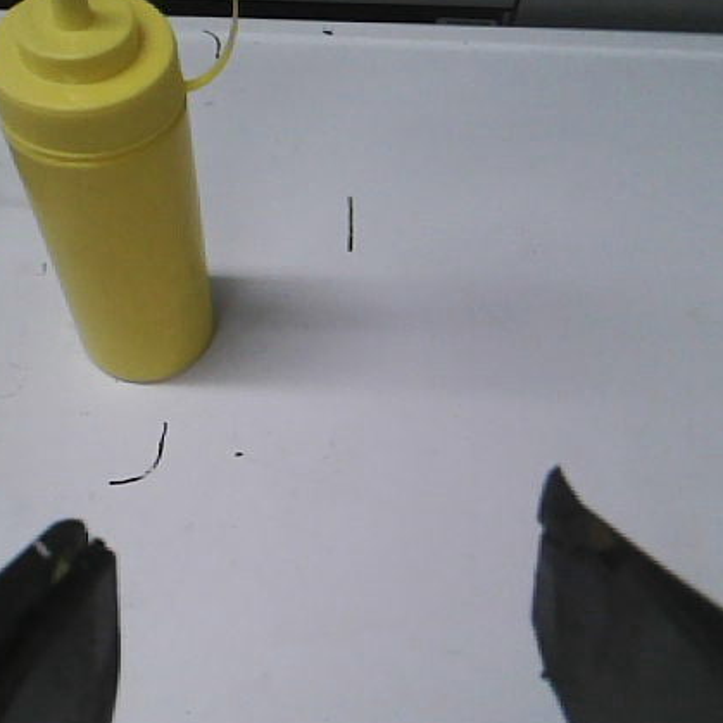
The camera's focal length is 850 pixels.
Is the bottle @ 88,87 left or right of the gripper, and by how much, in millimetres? Left: 70 mm.
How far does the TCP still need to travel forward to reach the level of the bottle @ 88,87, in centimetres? 17.3 cm.
